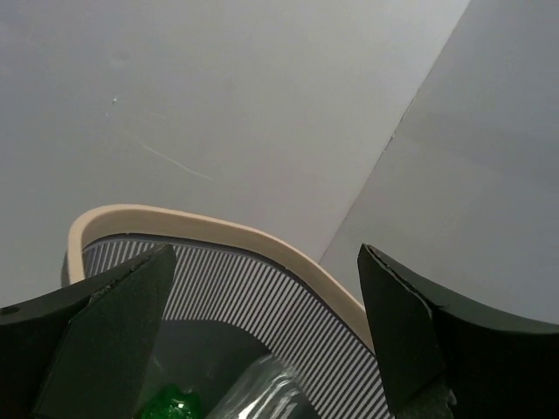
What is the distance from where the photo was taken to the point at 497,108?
46.1cm

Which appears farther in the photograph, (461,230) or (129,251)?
(461,230)

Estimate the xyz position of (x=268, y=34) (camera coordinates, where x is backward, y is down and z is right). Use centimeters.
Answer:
(-45.5, -24.2, -1.5)

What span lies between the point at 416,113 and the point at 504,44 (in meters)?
0.147

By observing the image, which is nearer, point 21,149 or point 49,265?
point 21,149

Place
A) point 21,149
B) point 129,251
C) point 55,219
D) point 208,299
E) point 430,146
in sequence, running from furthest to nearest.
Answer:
point 430,146 > point 55,219 > point 21,149 > point 208,299 > point 129,251

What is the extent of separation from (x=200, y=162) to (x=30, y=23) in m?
0.238

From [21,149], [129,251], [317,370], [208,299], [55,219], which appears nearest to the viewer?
[129,251]

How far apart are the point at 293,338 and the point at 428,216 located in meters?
0.271

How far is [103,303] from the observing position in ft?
0.301

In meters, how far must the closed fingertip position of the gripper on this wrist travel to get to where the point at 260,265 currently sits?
0.236

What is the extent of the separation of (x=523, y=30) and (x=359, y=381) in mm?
507

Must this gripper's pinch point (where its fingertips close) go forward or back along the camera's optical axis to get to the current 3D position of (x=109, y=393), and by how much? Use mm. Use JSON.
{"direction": "back", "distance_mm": 54}

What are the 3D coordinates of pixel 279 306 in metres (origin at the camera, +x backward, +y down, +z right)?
(-0.380, 0.102, 0.000)

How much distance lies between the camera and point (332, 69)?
51.2 cm

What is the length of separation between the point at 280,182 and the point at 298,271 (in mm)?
218

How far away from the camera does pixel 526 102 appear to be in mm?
432

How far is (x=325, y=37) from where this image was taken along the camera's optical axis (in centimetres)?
48.7

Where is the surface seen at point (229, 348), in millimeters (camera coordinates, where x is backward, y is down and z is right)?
(-389, 153, -58)

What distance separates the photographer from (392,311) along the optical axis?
0.351 ft

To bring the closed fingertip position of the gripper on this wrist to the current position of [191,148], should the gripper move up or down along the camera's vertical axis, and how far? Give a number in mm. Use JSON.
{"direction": "up", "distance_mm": 109}

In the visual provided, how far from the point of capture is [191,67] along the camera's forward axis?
1.429ft

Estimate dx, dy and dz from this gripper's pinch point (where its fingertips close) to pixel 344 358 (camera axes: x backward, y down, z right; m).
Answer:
(-0.173, 0.120, 0.068)

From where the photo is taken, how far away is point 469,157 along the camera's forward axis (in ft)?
1.545

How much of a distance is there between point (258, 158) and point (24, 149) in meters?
0.297

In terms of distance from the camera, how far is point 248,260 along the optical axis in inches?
14.83

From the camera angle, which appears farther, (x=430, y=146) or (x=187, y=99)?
(x=430, y=146)
